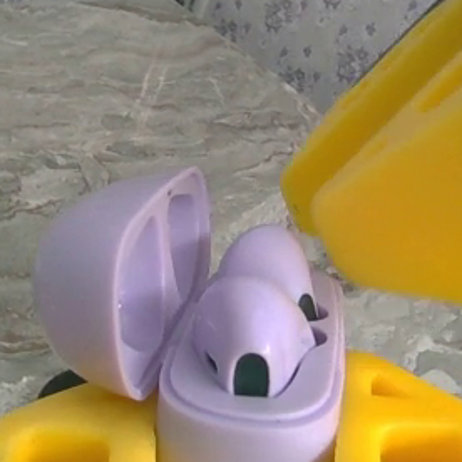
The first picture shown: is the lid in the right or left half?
left

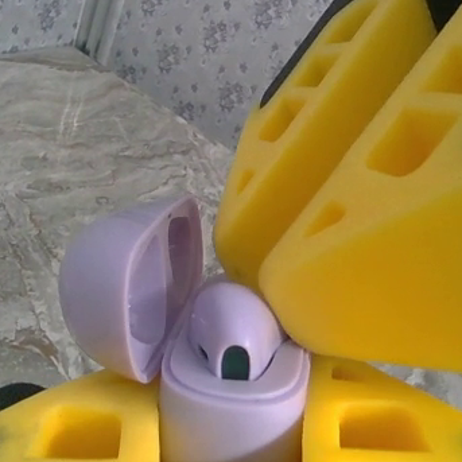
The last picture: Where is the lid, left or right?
left

